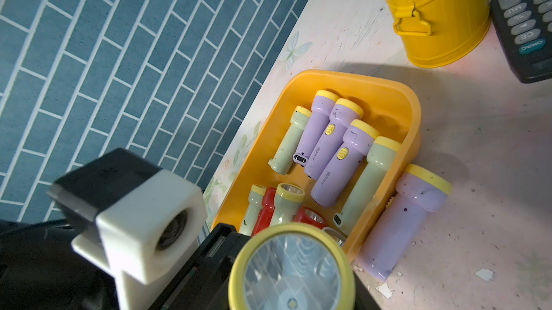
If I crop the image to keep only what lies right of the gripper, will the lilac flashlight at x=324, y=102 still be in the crop?
Yes
Swinging the camera to the left, is the shallow orange-yellow plastic tray at x=387, y=100 lost from view earlier or later than the middle of the current shot?
Earlier
